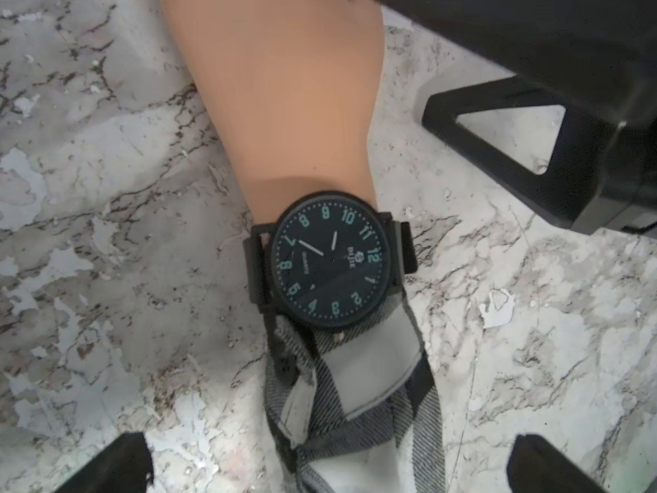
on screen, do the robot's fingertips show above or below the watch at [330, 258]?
below
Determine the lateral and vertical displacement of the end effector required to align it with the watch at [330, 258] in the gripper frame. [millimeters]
2 mm right, 29 mm up
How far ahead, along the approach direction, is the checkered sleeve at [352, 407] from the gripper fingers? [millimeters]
20 mm
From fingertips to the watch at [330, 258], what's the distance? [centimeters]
4.9 cm
